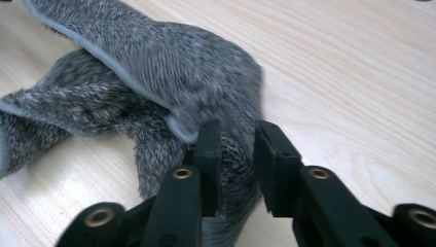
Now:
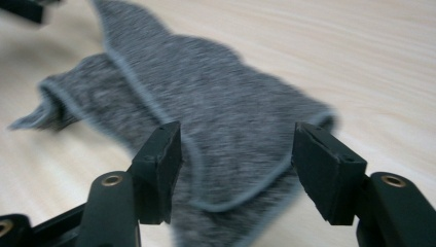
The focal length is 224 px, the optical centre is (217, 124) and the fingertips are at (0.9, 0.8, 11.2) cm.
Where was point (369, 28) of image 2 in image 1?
[375, 51]
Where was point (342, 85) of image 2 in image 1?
[340, 123]
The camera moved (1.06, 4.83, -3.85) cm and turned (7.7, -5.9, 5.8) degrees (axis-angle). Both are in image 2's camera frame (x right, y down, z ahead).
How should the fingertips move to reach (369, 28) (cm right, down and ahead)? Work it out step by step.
Same point in image 1: (375, 51)
Lens distortion: small
Corrected for the turn = (375, 51) rotated by (-7.7, 5.9, -5.8) degrees = (398, 62)
Shift in y = 62 − 28 = 34 px
Pixels from centre = 62 − 124 = -62 px
Depth = (focal length × move down − pixels from centre × move ahead) / shift = (224 × 4.83 − (-62) × (-3.85)) / 34 = (1081.92 − 238.7) / 34 = 843.22 / 34 = 24.8 cm
Right of the camera ≈ 17.1 cm
Down from the camera ≈ -10.7 cm
From the fingertips = (right, down, depth) − fingertips = (17.1, -10.7, 24.8) − (0.9, 0.8, 11.2) = (16.2, -11.5, 13.6) cm
Would the fingertips close on that exact spot? no
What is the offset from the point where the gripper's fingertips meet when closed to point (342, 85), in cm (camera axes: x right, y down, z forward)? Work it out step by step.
Same point in image 1: (340, 123)
Lens distortion: small
Corrected for the turn = (340, 123) rotated by (-7.7, 5.9, -5.8) degrees = (373, 140)
Shift in y = 140 − 85 = 55 px
Pixels from centre = 140 − 124 = 16 px
Depth = (focal length × move down − pixels from centre × move ahead) / shift = (224 × 4.83 − 16 × (-3.85)) / 55 = (1081.92 − (-61.6)) / 55 = 1143.52 / 55 = 20.8 cm
Right of the camera = (x − centre x) × depth / focal length = (342 − 217) × 20.8 / 224 = 11.6 cm
Down from the camera = (y − centre y) × depth / focal length = (85 − 124) × 20.8 / 224 = -3.6 cm
From the fingertips = (right, down, depth) − fingertips = (11.6, -3.6, 20.8) − (0.9, 0.8, 11.2) = (10.7, -4.4, 9.6) cm
Would the fingertips close on that exact spot? no
